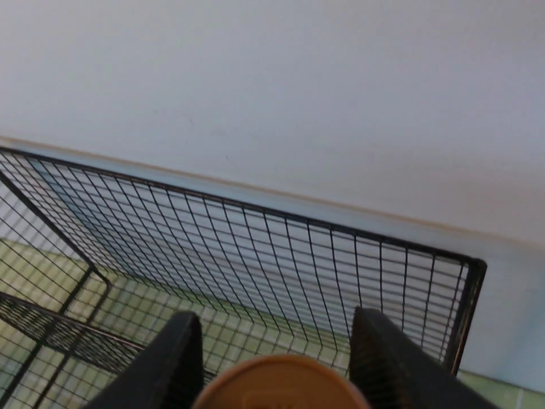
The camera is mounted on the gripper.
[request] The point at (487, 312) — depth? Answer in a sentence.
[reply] Relative to the camera, the point at (487, 312) sits at a depth of 13.6 in.
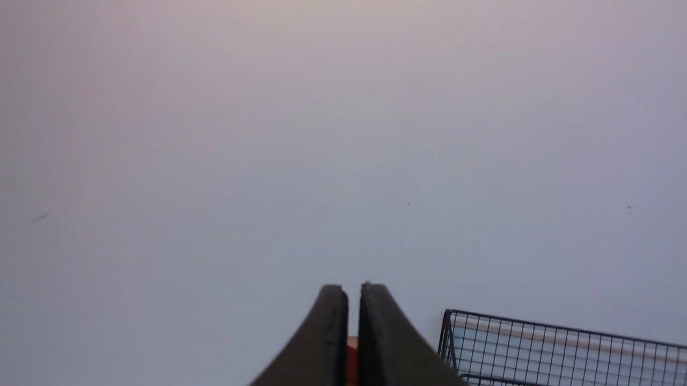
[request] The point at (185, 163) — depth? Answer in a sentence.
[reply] Relative to the camera, the point at (185, 163) sits at a depth of 21.1 in.
